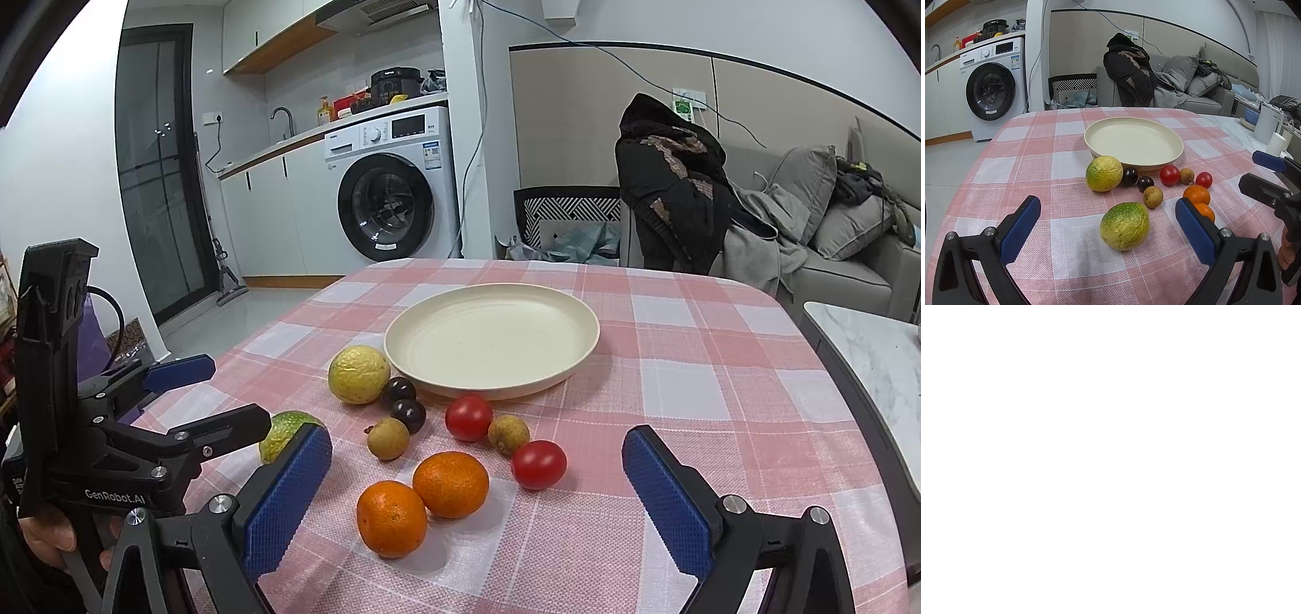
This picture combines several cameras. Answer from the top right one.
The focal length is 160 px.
<question>Tell me which of the empty cream plate @ (1104, 146) and the surface at (1089, 199) is more distant from the lens.
Options: the empty cream plate @ (1104, 146) | the surface at (1089, 199)</question>
<answer>the empty cream plate @ (1104, 146)</answer>
<question>Distance of the surface at (1016, 155) from the lens?
Options: 142 mm | 274 mm</question>
<answer>274 mm</answer>
<question>Depth reading at the surface at (1209, 187)?
Options: 233 mm | 137 mm</question>
<answer>233 mm</answer>
<question>Please determine how far apart the empty cream plate @ (1104, 146) and the surface at (1052, 212) are.
Options: 324 mm | 168 mm</question>
<answer>168 mm</answer>
<question>how far is it the surface at (1177, 190) to the surface at (1056, 77)
Options: 1122 mm | 1658 mm</question>
<answer>1658 mm</answer>
<question>Depth comparison between the surface at (1165, 148) and the surface at (1052, 212): which is farther?
Options: the surface at (1165, 148) | the surface at (1052, 212)</question>
<answer>the surface at (1165, 148)</answer>
